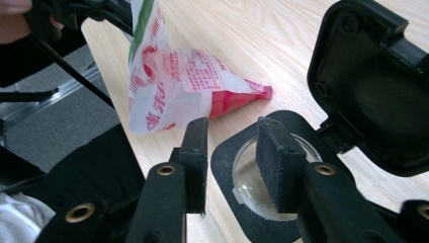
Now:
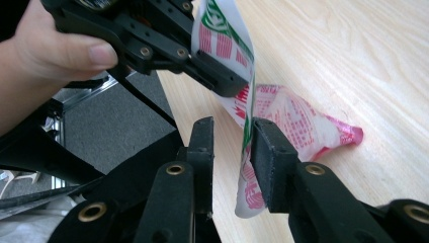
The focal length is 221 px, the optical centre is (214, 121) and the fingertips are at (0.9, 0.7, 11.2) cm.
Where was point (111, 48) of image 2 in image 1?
out of view
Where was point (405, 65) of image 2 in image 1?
[303, 33]
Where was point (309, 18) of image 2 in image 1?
[230, 3]
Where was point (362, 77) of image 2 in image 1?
[272, 45]
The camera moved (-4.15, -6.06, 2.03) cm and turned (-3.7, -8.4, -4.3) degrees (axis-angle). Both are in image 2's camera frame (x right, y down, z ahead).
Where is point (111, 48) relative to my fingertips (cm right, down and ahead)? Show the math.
In image 1: out of view, so can't triangulate
Depth by eye ≈ 13.8 cm
Right of the camera = (x - centre x) × depth / focal length = (111 - 214) × 13.8 / 221 = -6.4 cm
Down from the camera = (y - centre y) × depth / focal length = (48 - 121) × 13.8 / 221 = -4.6 cm
Offset = (right, down, depth) - fingertips = (-6.4, -4.6, 13.8) - (0.9, 0.7, 11.2) = (-7.3, -5.3, 2.6) cm
Would closing now pinch that exact spot? no
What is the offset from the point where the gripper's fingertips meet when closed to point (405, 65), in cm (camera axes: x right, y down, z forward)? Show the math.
In image 1: (303, 33)
Lens distortion: small
With the camera's turn undone = (303, 33) rotated by (3.7, 8.4, 4.3) degrees = (355, 17)
Parallax in x = 355 - 405 = -50 px
Pixels from centre = 355 - 214 = 141 px
Depth = (focal length × move right - pixels from centre × move ahead) / parallax = (221 × (-4.15) - 141 × 2.03) / (-50) = (-917.15 - 286.23) / (-50) = -1203.38 / (-50) = 24.1 cm
Right of the camera ≈ 21.1 cm
Down from the camera ≈ -6.2 cm
Offset = (right, down, depth) - fingertips = (21.1, -6.2, 24.1) - (0.9, 0.7, 11.2) = (20.2, -6.9, 12.9) cm
Would closing now pinch that exact spot? no
